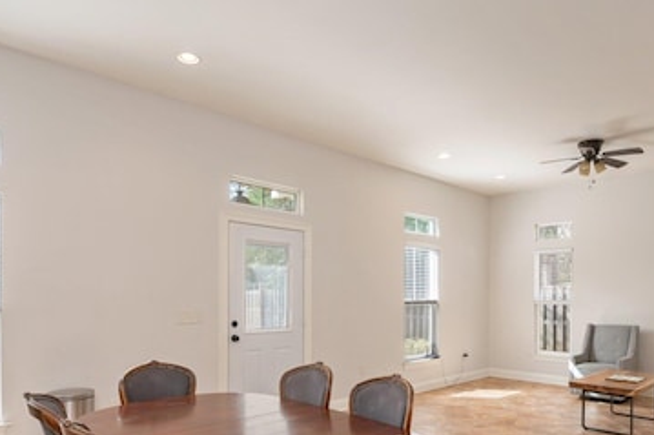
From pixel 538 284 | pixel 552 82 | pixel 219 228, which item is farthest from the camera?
pixel 538 284

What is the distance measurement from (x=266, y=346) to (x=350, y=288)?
4.43 ft

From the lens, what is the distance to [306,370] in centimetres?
287

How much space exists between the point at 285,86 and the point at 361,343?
3.13 meters

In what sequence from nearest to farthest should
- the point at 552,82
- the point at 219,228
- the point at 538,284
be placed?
the point at 552,82
the point at 219,228
the point at 538,284

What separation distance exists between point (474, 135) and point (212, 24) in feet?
9.81

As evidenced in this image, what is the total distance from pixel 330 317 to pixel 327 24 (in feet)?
10.8

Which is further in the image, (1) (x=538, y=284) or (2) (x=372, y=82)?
(1) (x=538, y=284)

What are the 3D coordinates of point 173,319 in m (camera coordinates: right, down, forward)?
(-1.30, 0.89, 4.41)

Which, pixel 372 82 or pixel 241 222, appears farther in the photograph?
pixel 241 222

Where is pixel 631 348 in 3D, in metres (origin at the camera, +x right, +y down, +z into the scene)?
(3.85, 1.66, 6.18)

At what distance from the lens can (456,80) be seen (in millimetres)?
4089

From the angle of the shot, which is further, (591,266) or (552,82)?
(591,266)

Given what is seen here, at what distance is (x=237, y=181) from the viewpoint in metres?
5.07

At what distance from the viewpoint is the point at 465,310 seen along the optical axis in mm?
7627

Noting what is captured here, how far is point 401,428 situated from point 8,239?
2988mm

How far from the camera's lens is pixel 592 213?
23.3ft

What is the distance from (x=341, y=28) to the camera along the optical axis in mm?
3365

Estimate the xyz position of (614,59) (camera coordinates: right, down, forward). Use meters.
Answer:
(2.00, -1.08, 3.64)

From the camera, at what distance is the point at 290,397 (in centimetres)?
286

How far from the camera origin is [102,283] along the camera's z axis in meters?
4.04

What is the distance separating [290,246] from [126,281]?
1.74 metres

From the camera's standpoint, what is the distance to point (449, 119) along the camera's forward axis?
4925 mm
